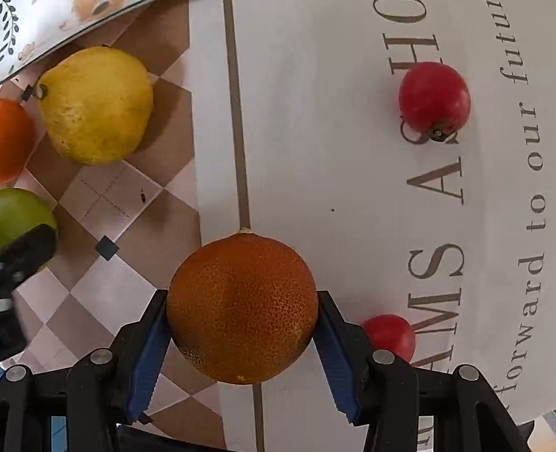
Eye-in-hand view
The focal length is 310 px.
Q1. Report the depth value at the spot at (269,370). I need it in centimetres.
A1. It's roughly 9.3 cm from the lens.

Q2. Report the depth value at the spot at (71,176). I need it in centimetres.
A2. It's roughly 15.4 cm from the lens.

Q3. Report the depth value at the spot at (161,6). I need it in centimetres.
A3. It's roughly 13.3 cm from the lens.

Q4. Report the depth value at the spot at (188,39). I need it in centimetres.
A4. It's roughly 13.3 cm from the lens.

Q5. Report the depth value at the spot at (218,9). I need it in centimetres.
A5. It's roughly 12.9 cm from the lens.

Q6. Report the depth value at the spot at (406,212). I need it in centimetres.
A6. It's roughly 12.6 cm from the lens.

